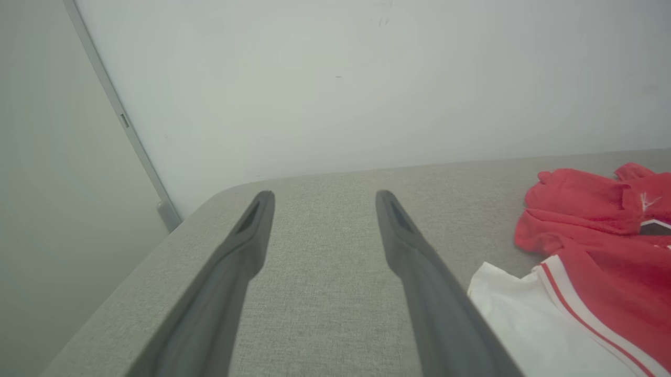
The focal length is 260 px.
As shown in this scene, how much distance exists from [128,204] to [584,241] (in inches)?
36.58

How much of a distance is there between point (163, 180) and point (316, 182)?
0.597 m

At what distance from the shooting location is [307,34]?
1.806ft

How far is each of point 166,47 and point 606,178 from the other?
0.837 metres

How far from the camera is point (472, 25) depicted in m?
0.499

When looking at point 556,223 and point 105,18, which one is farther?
point 105,18

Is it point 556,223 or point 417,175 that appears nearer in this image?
point 556,223

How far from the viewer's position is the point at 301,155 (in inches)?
27.10

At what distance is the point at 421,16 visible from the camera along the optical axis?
1.659 feet

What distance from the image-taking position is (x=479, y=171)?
415mm

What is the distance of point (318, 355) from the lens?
20.5 centimetres

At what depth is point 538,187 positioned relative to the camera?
0.941 feet

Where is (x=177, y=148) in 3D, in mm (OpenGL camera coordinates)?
(-452, 92, -736)

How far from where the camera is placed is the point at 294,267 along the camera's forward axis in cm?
29.0

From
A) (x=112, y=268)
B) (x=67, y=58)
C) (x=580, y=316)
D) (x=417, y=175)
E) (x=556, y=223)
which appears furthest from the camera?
(x=112, y=268)

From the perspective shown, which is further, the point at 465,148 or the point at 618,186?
the point at 465,148

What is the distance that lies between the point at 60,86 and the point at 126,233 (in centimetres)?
39.0

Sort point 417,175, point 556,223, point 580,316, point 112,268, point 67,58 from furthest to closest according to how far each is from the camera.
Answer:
point 112,268, point 67,58, point 417,175, point 556,223, point 580,316

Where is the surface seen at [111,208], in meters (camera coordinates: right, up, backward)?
(-0.579, -0.072, -0.651)

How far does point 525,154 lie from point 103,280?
1079 mm

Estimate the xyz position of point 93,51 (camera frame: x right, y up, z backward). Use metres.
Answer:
(-0.598, 0.322, -0.607)

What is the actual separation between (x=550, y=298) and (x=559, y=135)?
0.536m

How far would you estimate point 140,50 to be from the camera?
2.006 feet
